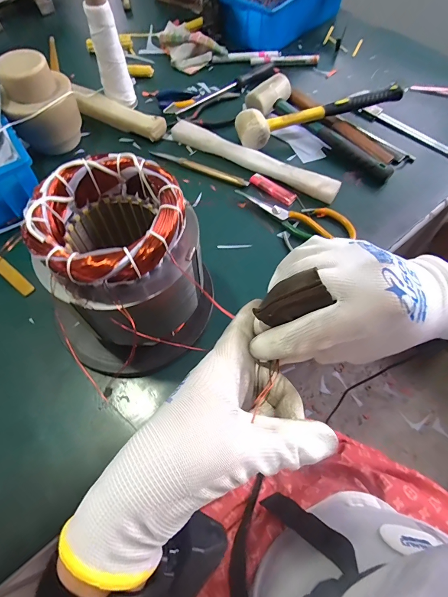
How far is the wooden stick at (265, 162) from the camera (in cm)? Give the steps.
Opposite edges: (171, 128), (337, 193)
Actual span: about 29.0 cm
Span in pixels = sqrt((337 - 171)^2 + (193 - 128)^2) = 178 px
Focal length: about 330 px
Distance from the camera = focal length * actual span / span in pixels = 330 * 29.0 / 178 = 53.8 cm
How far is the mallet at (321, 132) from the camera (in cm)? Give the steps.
Opposite edges: (253, 88), (394, 170)
Actual span: about 27.7 cm
Span in pixels = sqrt((394 - 253)^2 + (170 - 88)^2) = 163 px
Distance from the camera = focal length * actual span / span in pixels = 330 * 27.7 / 163 = 56.1 cm
